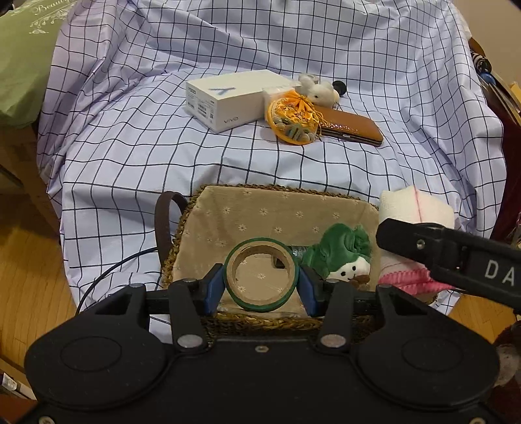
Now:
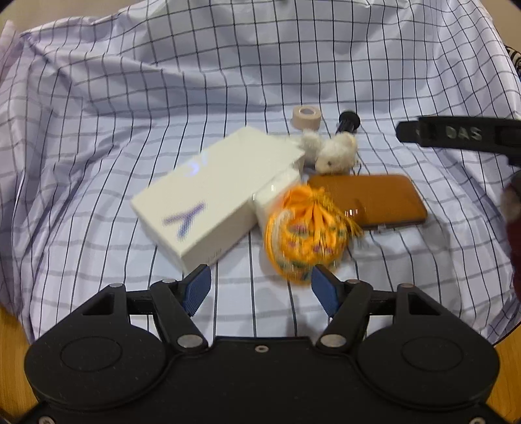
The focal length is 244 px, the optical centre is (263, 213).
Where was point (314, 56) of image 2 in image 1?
[320, 42]
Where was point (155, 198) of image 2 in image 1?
[204, 82]
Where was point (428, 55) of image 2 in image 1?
[409, 56]
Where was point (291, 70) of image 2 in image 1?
[303, 49]
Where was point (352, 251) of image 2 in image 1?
[323, 139]
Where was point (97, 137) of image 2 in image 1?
[154, 62]
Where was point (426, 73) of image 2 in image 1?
[405, 68]
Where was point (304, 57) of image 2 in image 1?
[313, 41]
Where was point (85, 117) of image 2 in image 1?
[148, 48]
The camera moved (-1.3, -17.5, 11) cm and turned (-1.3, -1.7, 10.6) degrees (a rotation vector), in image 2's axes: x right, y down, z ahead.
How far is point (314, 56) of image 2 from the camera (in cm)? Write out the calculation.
Same point in image 1: (320, 42)
Lens distortion: too large to triangulate
Estimated depth ≈ 34.9 cm
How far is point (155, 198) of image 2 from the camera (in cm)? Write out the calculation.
Same point in image 1: (204, 82)
Lens distortion: too large to triangulate
Estimated depth ≈ 21.7 cm
